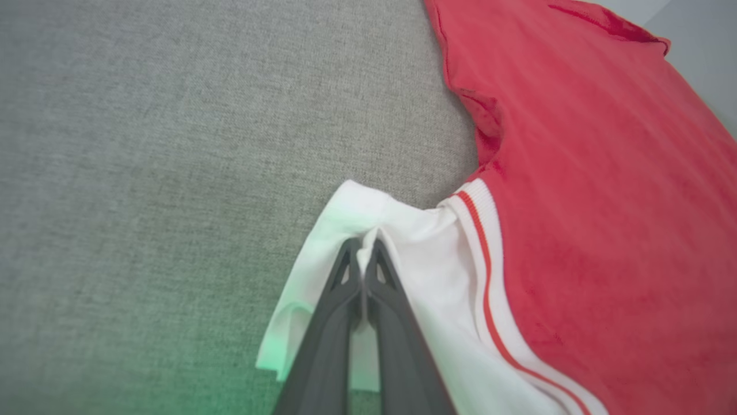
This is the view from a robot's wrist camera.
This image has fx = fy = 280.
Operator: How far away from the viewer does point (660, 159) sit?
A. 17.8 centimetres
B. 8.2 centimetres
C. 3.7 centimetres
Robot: A
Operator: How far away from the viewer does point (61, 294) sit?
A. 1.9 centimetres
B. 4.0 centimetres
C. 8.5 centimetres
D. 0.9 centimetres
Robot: C
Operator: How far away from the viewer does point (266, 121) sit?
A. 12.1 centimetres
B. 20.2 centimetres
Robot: A
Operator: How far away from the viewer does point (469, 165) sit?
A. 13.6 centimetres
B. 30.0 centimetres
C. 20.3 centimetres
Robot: A
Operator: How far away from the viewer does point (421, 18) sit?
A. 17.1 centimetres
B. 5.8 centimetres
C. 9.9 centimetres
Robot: A
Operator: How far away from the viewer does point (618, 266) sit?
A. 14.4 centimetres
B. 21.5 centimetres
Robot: A
